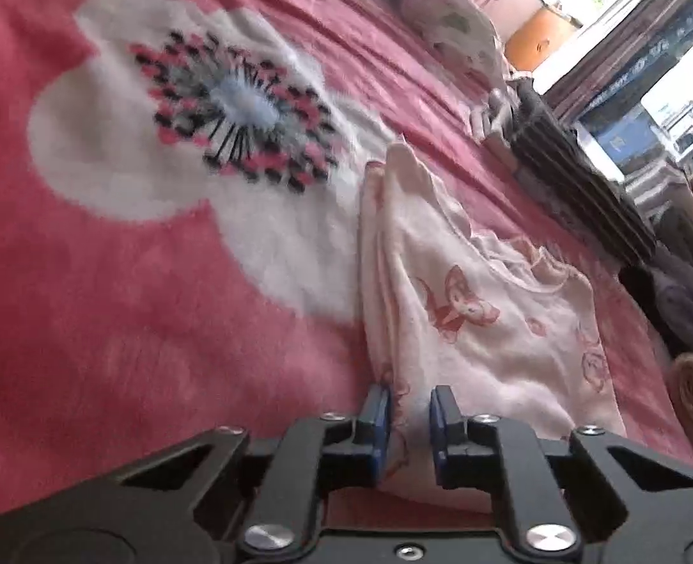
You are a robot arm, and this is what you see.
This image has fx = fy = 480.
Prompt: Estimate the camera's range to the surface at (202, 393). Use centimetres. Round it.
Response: about 13cm

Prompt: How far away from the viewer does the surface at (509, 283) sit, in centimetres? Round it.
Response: about 23cm

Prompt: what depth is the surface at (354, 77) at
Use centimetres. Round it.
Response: about 33cm

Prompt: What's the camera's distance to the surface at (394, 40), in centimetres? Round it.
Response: about 53cm

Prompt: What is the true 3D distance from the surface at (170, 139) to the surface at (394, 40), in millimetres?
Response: about 446mm

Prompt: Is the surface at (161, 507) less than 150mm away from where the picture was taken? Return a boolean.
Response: true

